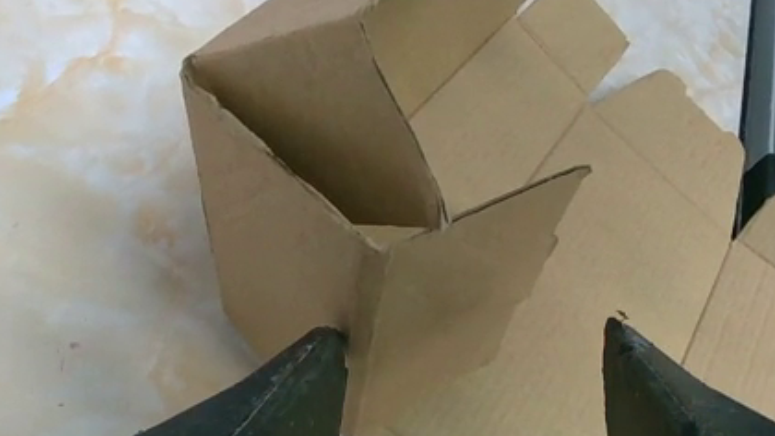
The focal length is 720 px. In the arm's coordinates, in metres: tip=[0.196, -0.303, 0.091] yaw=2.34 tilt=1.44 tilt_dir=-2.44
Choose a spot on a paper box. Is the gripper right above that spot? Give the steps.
Paper box: pixel (379, 115)
Going straight down, the gripper lands at: (411, 397)
Error right in the image: about -0.033 m
Error up in the image: about 0.022 m
Image right, in the arm's axes = (cos(yaw), sin(yaw)) = (cos(2.34), sin(2.34)) = (-0.696, 0.718)
Image up, in the arm's axes = (-sin(yaw), cos(yaw)) = (-0.718, -0.696)
Move = error right * image right + error up * image up = -0.033 * (-0.696, 0.718) + 0.022 * (-0.718, -0.696) = (0.007, -0.039) m
Goal = tip + move = (0.196, -0.303) + (0.007, -0.039) = (0.203, -0.342) m
Length of the move = sqrt(0.007^2 + (-0.039)^2) = 0.040 m
Lined up (within 0.02 m)? 0.040 >= 0.02, so no
